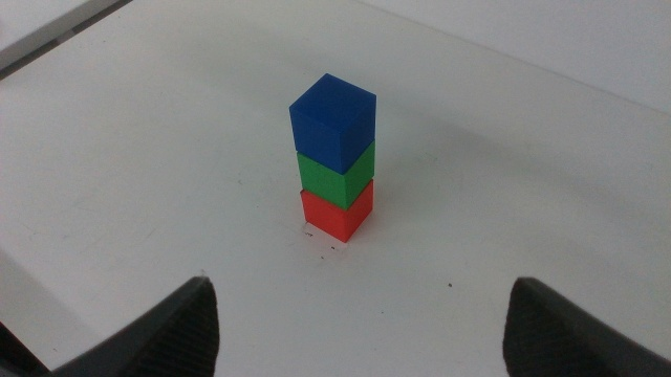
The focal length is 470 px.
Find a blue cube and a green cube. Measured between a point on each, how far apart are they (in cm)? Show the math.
Blue cube: pixel (331, 113), depth ~ 36.2 cm
Green cube: pixel (337, 187), depth ~ 40.8 cm
Difference in the image plane ~ 5.7 cm
Depth difference = 40.8 - 36.2 = 4.6 cm
Distance = sqrt(difference in the image plane**2 + depth difference**2) = sqrt(5.7**2 + 4.6**2) = 7.3 cm
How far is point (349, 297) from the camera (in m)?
0.437
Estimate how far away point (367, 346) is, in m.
0.411
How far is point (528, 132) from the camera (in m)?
0.550
